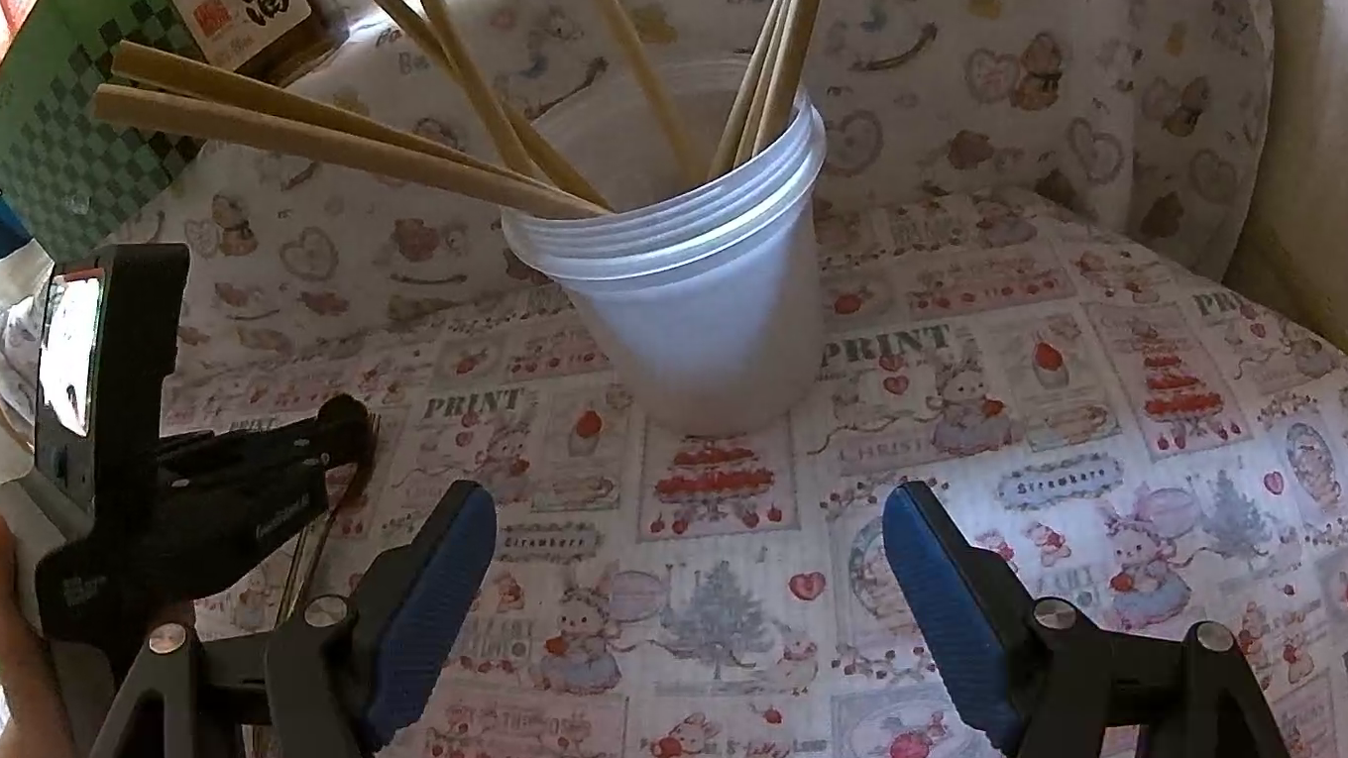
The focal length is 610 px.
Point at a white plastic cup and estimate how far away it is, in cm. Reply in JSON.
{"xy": [697, 289], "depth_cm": 15.6}
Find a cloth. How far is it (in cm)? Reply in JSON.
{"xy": [691, 665], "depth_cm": 15.9}
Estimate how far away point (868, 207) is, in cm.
27.1
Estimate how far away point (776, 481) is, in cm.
19.5
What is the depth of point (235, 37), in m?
0.198
